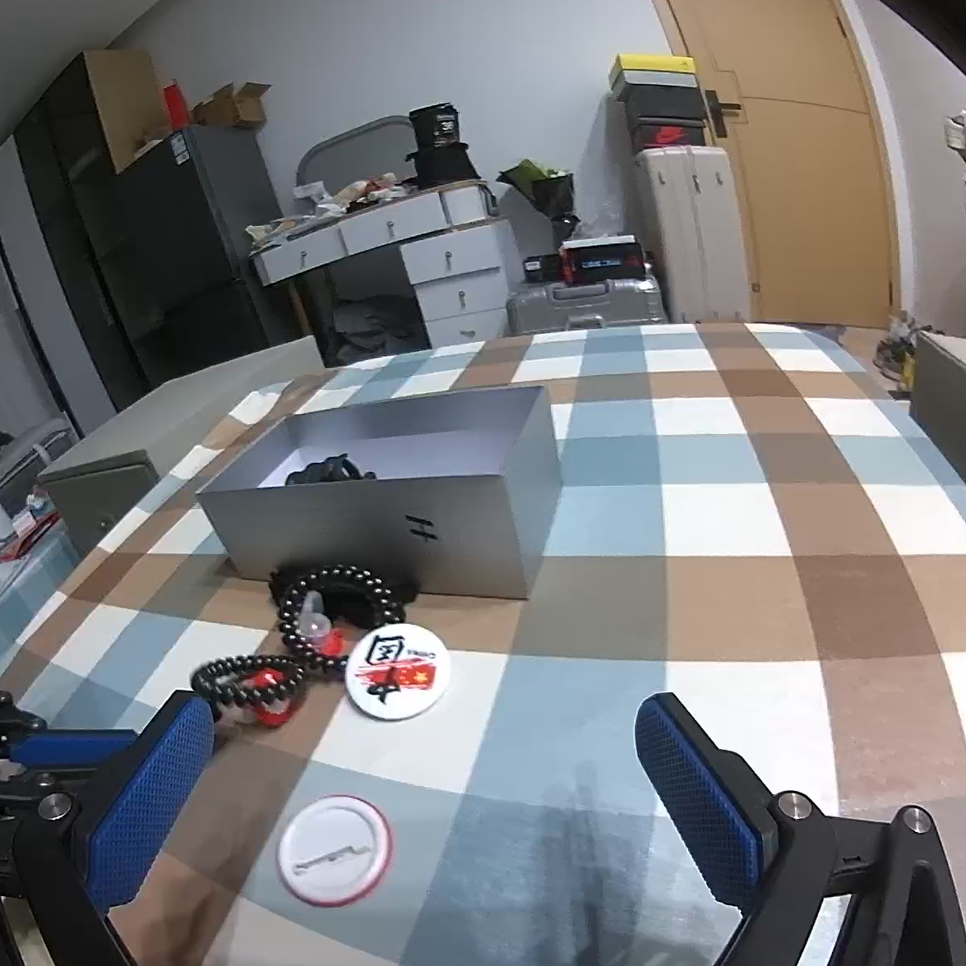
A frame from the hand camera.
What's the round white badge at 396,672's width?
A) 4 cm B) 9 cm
A
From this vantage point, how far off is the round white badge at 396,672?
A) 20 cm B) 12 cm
A
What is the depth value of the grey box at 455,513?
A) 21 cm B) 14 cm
A
